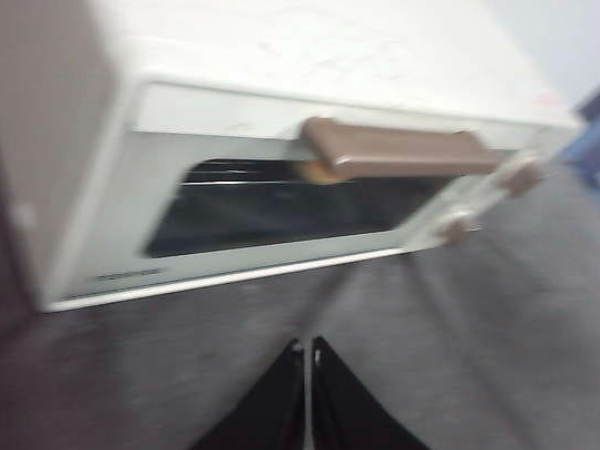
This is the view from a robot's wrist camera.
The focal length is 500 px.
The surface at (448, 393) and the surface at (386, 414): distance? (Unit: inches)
Approx. 15.4 in
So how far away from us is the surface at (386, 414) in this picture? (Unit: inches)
Approx. 3.2 in
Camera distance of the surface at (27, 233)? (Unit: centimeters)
Approx. 28.3 cm
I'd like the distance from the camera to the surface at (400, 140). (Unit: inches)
Approx. 9.7 in
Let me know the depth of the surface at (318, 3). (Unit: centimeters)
Approx. 25.8 cm
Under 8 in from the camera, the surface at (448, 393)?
No
